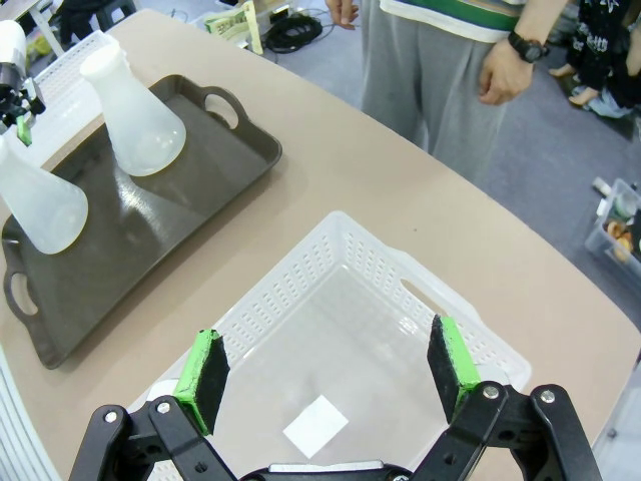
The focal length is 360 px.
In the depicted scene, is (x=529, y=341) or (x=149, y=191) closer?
(x=529, y=341)

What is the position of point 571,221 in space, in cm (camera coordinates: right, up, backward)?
(104.6, 11.3, -127.9)

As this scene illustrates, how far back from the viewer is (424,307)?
0.30 m

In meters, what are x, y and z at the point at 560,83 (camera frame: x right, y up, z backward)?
(1.372, 0.951, -1.628)

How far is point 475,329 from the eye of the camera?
262 millimetres

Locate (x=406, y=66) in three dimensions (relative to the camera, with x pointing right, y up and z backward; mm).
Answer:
(177, 383, -689)

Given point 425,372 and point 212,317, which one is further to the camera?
point 212,317

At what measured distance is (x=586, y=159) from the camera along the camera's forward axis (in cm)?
139.6

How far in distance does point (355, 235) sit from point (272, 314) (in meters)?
0.10

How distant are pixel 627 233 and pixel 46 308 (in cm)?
185.5

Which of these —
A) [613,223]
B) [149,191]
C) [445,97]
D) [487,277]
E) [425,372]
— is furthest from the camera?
[613,223]

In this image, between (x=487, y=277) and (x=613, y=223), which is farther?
(x=613, y=223)

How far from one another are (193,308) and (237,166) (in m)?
0.18

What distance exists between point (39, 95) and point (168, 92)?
223 mm

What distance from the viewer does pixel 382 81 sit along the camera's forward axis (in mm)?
765

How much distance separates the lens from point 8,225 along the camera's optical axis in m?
0.41

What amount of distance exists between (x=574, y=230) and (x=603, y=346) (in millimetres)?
1227

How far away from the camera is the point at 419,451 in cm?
28.6

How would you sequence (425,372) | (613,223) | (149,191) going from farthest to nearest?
(613,223), (149,191), (425,372)

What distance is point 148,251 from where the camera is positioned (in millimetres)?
393

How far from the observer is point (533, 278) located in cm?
34.5

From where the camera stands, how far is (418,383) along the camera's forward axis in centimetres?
31.3

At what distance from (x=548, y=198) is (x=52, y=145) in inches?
65.16
